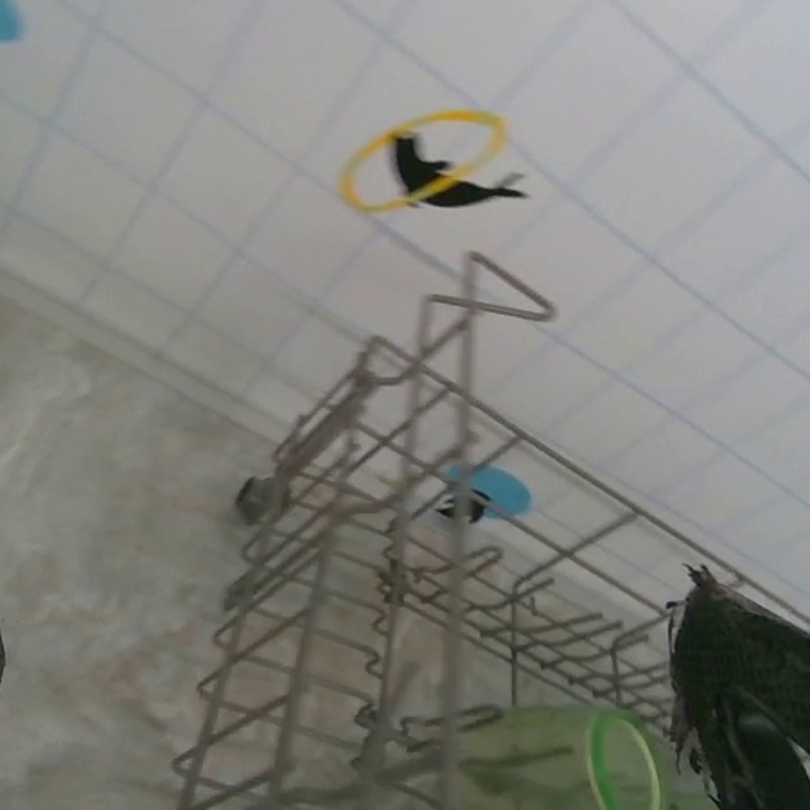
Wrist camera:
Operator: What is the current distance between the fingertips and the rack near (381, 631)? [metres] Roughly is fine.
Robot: 0.42 m
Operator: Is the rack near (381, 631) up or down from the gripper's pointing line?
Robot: down
